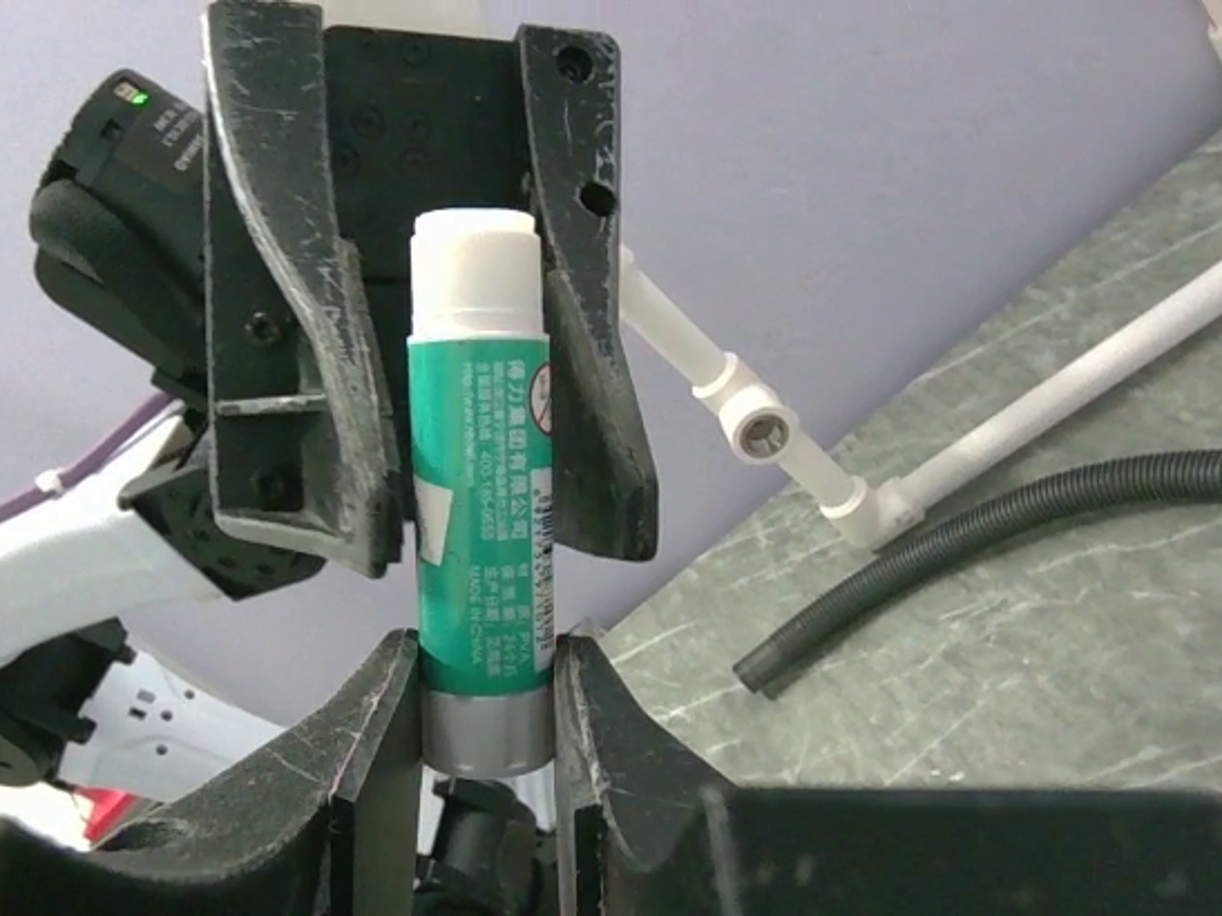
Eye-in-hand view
Prompt: From end to end, how long is the green glue stick, in inches? Round it. Spell it out.
Response: Three inches.

Prompt: Which object lies further away from the lens, the green glue stick or the black ribbed hose?
Response: The black ribbed hose.

Prompt: would the green glue stick be more than 0.3 inches across
Response: Yes.

